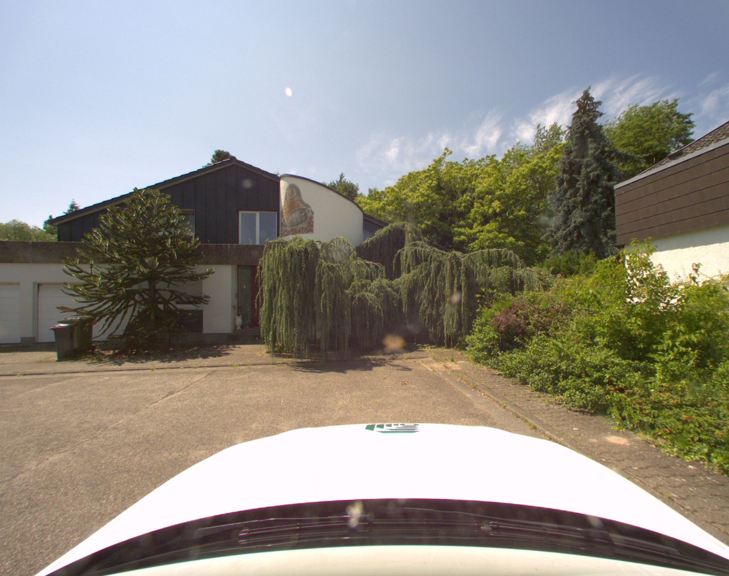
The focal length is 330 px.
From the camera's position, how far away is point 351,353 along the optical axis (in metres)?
9.46

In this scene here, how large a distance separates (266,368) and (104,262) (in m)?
6.48

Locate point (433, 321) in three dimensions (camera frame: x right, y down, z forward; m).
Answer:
(2.24, 1.05, 10.43)

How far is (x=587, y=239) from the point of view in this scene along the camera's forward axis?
70.2 feet

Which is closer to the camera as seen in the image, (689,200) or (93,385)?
(689,200)

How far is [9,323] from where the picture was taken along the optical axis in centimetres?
1234

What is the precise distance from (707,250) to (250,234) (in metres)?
15.8

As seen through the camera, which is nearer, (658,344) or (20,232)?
(658,344)

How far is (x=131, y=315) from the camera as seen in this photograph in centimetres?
1238

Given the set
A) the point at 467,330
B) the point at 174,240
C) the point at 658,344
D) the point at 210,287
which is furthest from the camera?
the point at 210,287

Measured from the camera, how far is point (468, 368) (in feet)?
22.5

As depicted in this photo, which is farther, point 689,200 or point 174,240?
point 174,240

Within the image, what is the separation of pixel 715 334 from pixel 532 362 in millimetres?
2559

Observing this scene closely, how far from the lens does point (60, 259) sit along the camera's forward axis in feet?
40.3

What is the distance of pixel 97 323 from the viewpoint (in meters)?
10.2

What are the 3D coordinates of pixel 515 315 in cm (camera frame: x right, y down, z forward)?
(322, 59, 676)

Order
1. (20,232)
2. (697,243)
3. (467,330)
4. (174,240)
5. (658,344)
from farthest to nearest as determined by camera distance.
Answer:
(20,232) → (174,240) → (467,330) → (697,243) → (658,344)

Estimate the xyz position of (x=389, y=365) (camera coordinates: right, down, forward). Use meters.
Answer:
(0.64, 1.84, 7.85)

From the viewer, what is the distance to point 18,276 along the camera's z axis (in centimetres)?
1228

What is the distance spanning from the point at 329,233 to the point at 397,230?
2660mm

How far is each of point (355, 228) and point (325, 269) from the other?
231 inches

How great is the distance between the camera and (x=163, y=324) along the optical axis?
10563mm

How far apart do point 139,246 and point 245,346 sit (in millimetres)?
4352
